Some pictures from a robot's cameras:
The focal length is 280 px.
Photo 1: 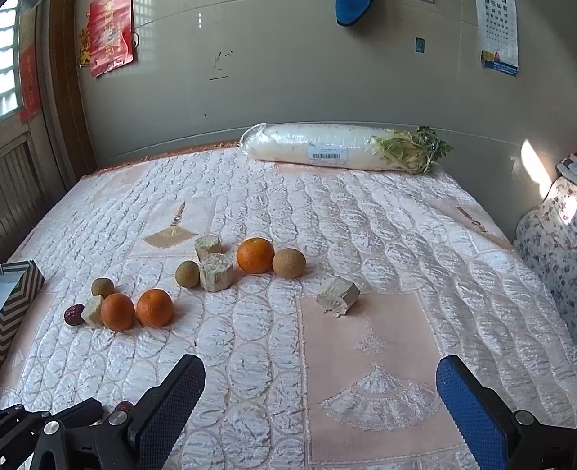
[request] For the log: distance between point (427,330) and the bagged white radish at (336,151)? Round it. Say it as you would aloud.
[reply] Thirty centimetres
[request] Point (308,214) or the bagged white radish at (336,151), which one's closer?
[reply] Point (308,214)
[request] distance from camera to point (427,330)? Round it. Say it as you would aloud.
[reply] Eighteen centimetres
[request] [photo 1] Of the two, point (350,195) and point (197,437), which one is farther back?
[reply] Point (350,195)
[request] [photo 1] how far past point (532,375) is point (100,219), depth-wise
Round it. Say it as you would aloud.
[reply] Twenty-five centimetres
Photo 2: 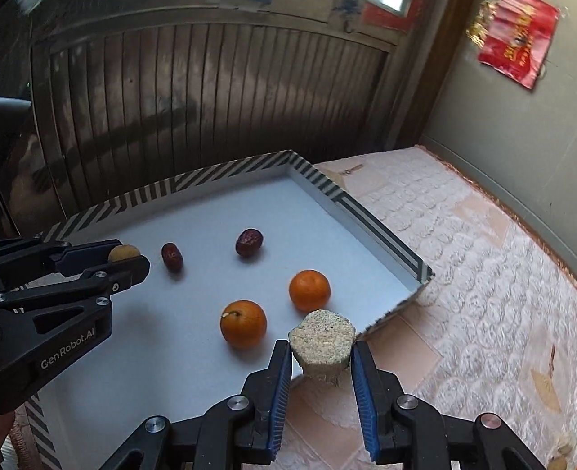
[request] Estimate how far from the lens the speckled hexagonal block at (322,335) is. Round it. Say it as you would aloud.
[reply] Eleven centimetres
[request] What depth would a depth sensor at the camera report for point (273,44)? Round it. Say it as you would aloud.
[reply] Thirty-four centimetres
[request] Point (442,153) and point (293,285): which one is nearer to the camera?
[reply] Point (293,285)
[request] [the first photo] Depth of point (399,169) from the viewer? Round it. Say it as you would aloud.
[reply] Forty centimetres
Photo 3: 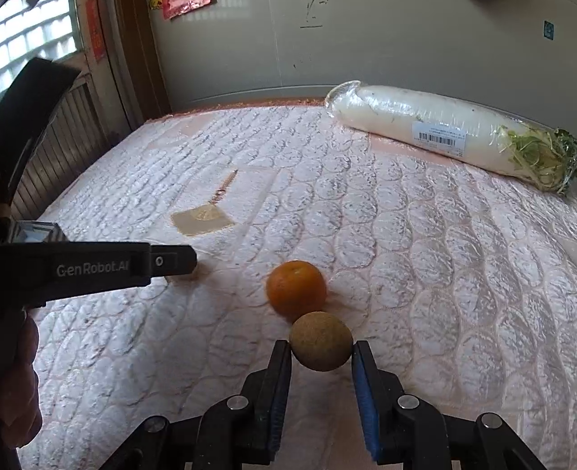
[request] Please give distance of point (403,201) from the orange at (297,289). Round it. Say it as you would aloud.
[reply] Fourteen centimetres
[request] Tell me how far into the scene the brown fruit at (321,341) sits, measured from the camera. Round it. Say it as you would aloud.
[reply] Eleven centimetres
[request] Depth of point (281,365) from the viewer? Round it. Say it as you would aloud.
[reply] Nine centimetres
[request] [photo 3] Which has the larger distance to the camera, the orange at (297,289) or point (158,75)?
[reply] Point (158,75)
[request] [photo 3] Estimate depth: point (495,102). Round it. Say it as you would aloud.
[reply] Forty-seven centimetres
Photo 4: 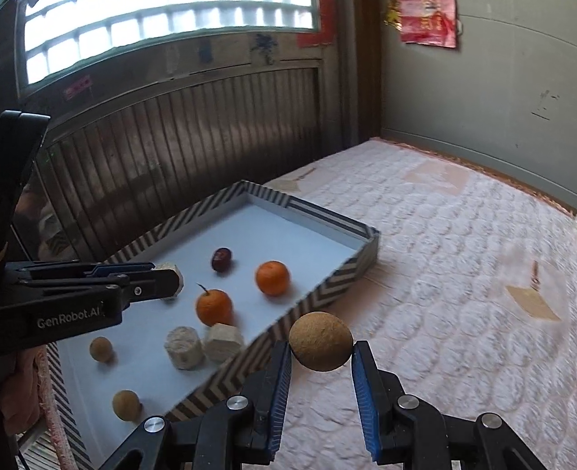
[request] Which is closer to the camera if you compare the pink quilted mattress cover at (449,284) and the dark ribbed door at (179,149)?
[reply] The pink quilted mattress cover
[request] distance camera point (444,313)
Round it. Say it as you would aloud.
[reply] Twenty-one centimetres
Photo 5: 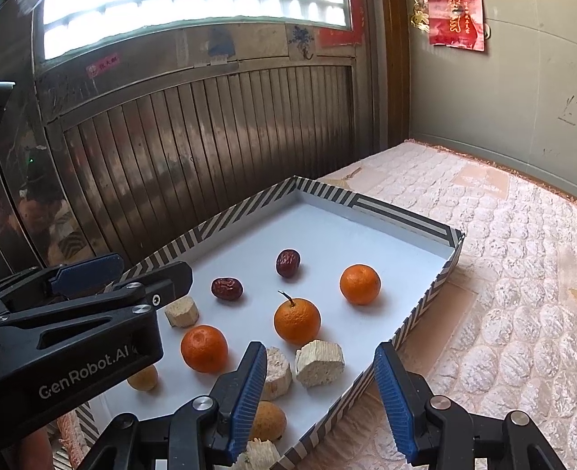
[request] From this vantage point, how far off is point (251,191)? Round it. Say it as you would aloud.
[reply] Fifty-one centimetres
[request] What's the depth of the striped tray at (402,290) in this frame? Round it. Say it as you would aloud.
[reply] Twenty-two centimetres
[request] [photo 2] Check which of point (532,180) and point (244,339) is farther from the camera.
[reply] Point (532,180)
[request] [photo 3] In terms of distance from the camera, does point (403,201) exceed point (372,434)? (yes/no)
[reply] Yes
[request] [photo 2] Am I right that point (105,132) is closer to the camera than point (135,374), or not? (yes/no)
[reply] No
